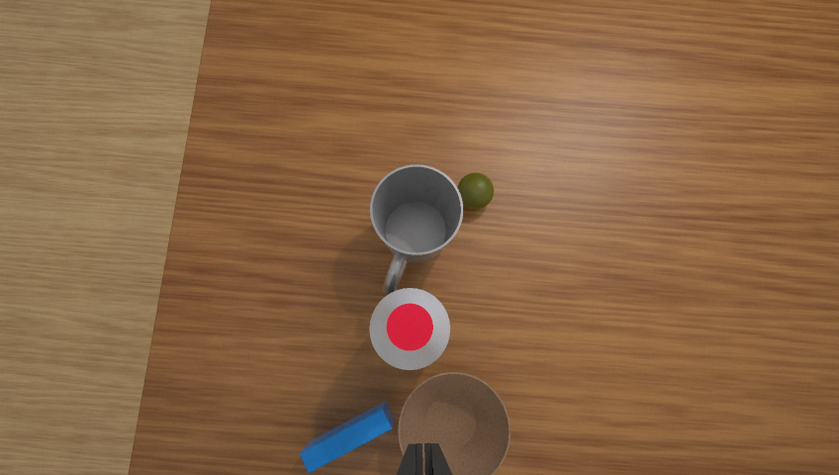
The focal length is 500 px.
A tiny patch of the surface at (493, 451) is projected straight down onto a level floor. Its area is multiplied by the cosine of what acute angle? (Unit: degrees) 63°
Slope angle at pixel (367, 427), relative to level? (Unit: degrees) 0°
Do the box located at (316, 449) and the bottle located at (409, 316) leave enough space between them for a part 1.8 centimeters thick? yes
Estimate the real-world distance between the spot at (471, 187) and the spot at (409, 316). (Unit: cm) 19.3 centimeters
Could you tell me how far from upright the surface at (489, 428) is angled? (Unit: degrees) 34°
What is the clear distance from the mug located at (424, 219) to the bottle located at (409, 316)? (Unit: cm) 0.4 centimeters
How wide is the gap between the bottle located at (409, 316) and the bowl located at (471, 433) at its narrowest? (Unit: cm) 1.4 centimeters
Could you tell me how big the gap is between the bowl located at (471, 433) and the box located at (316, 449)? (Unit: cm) 0.5 centimeters
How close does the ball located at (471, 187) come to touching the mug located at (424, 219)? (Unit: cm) 1.8 centimeters
